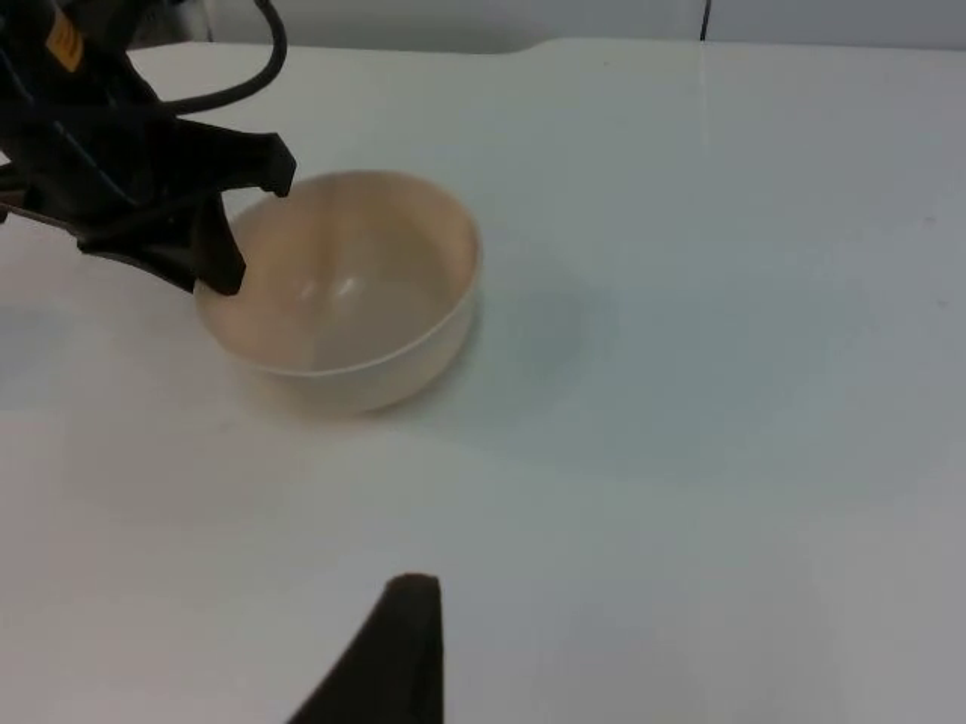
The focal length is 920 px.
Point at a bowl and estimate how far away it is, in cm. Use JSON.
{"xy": [353, 305], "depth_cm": 53.9}
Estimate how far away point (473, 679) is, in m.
0.40
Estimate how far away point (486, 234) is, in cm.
58.3
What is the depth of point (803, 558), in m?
0.43
